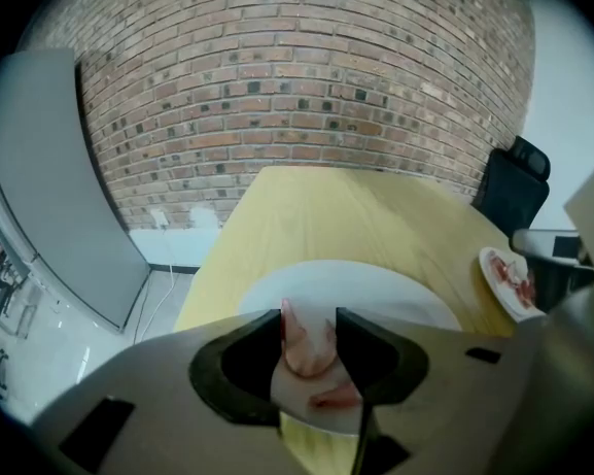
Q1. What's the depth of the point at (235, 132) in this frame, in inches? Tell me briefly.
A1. Approximately 19.6 in.

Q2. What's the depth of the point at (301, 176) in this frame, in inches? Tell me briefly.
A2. Approximately 14.1 in.

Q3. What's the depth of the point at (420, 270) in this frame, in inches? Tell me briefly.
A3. Approximately 5.8 in.

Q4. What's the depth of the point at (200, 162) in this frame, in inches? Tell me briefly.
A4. Approximately 22.1 in.

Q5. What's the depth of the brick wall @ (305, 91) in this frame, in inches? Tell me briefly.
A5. Approximately 16.2 in.

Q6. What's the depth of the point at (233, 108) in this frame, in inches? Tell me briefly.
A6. Approximately 17.3 in.

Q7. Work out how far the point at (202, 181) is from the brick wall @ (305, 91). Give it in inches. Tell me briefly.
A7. Roughly 22.0 in in a straight line.

